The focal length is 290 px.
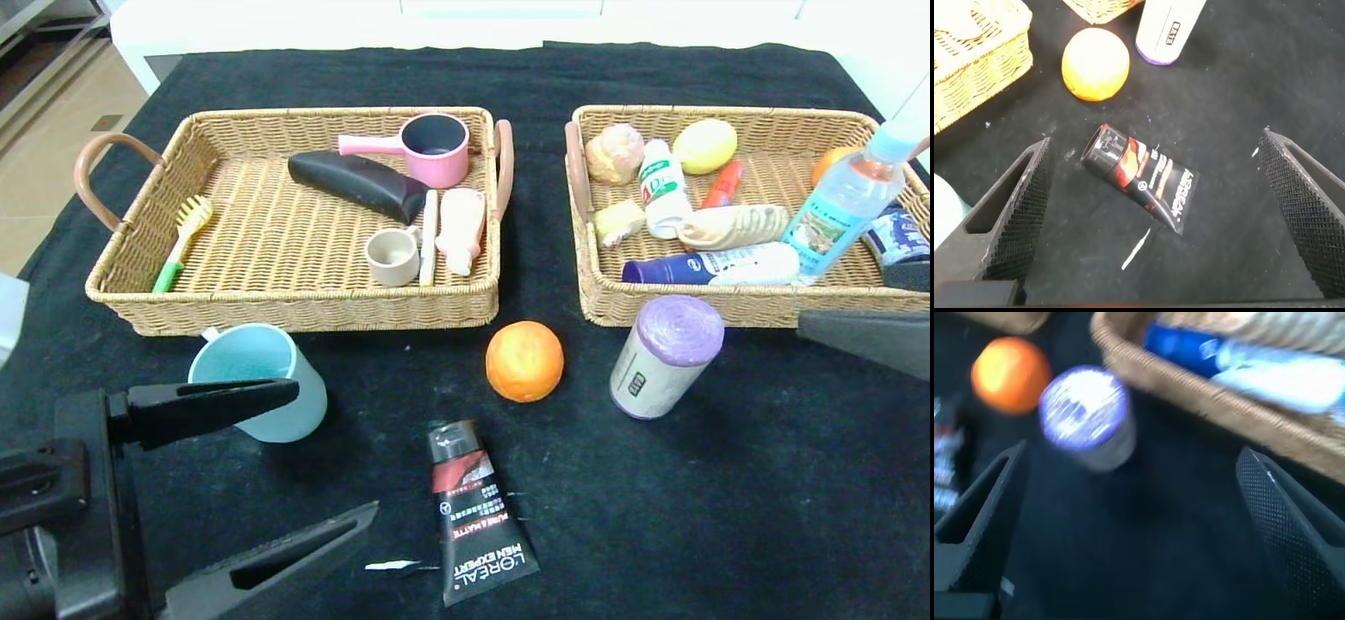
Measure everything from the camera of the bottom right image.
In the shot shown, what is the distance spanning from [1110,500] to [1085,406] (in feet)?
0.433

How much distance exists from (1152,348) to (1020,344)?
13.3 cm

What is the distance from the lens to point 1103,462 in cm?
26.3

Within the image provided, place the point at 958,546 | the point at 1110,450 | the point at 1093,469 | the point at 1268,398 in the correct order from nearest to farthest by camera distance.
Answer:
the point at 958,546, the point at 1110,450, the point at 1268,398, the point at 1093,469

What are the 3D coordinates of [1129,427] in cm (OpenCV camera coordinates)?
(-0.9, -3.2, 24.0)

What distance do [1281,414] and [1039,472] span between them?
0.264m

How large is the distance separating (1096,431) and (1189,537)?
0.521 feet

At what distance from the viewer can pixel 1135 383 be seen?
1.048 feet

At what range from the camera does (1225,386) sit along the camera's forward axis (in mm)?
273

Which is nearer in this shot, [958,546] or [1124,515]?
[958,546]

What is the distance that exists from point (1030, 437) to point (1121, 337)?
6.00 inches

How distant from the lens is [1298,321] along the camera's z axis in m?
0.289

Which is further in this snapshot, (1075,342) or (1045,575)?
(1075,342)

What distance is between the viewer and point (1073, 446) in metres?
0.203

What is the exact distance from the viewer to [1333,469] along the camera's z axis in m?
0.277

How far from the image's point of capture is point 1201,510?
30.1cm

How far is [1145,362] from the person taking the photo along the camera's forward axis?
0.842 feet

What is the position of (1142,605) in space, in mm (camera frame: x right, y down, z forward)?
(3, 142, 292)

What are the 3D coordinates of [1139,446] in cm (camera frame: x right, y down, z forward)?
(-0.1, -2.2, 31.5)

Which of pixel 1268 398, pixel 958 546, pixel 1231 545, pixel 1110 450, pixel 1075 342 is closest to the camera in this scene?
pixel 958 546

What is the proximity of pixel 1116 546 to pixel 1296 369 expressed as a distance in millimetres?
235

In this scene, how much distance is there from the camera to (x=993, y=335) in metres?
0.348

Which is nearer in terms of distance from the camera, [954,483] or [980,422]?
[954,483]
